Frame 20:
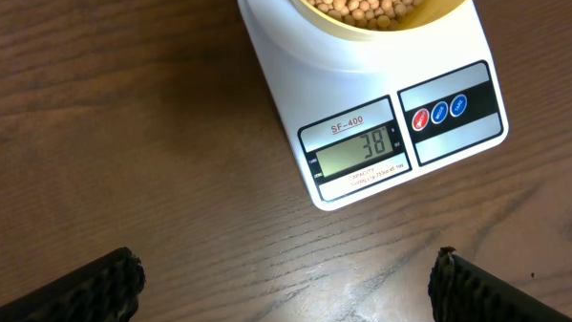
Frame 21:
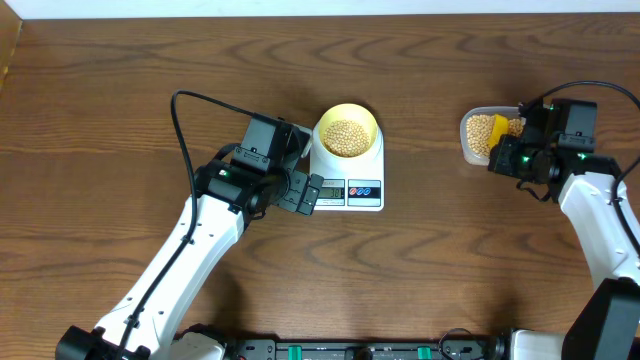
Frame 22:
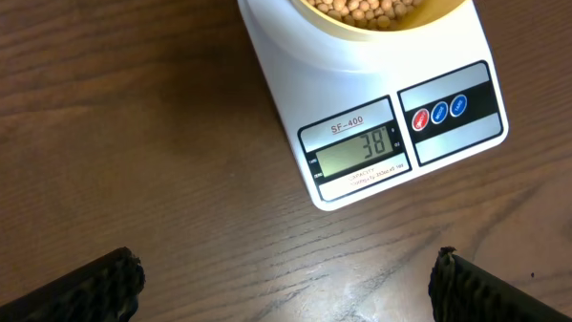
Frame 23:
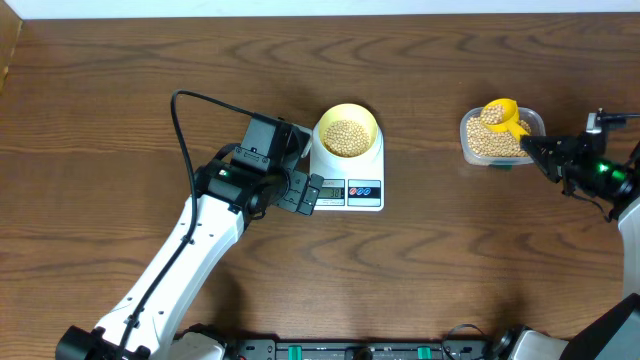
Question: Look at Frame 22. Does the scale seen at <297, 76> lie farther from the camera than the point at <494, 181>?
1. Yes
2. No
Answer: 2

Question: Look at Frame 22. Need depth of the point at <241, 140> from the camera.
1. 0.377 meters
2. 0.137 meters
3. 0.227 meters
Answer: 3

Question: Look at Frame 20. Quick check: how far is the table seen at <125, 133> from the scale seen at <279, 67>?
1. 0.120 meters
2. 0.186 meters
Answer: 1

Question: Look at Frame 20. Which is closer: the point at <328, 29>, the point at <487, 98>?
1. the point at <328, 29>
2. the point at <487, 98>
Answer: 1

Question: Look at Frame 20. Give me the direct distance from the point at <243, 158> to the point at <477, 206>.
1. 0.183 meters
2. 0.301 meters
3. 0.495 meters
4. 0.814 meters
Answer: 1

